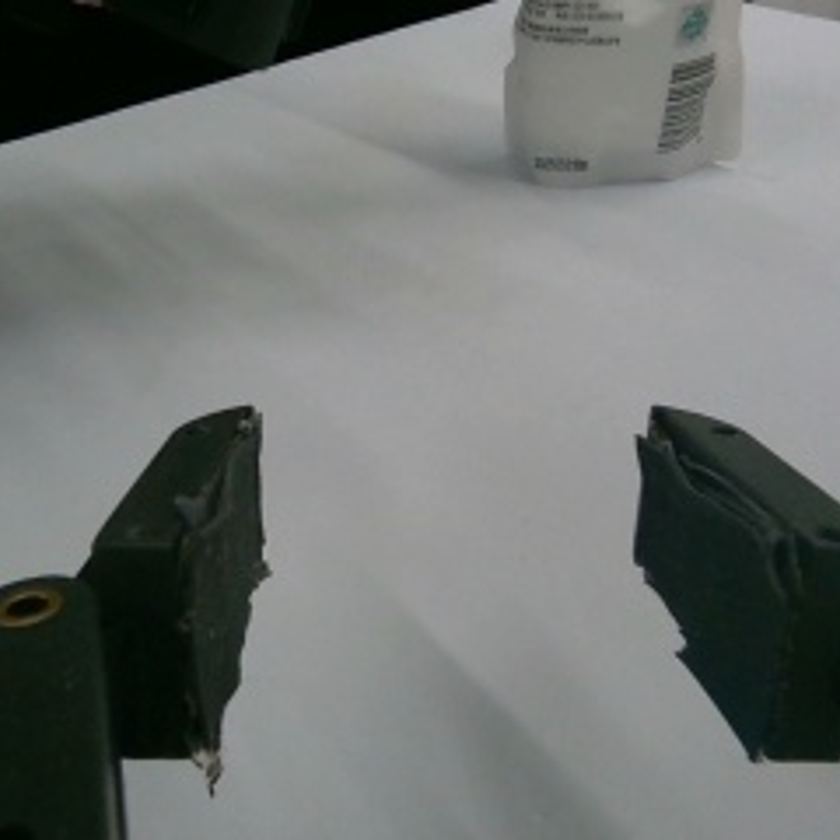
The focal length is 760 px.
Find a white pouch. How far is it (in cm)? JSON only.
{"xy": [621, 106], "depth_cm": 27.1}
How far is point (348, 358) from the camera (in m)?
0.226
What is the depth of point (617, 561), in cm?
17.0
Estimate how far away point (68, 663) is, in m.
0.061
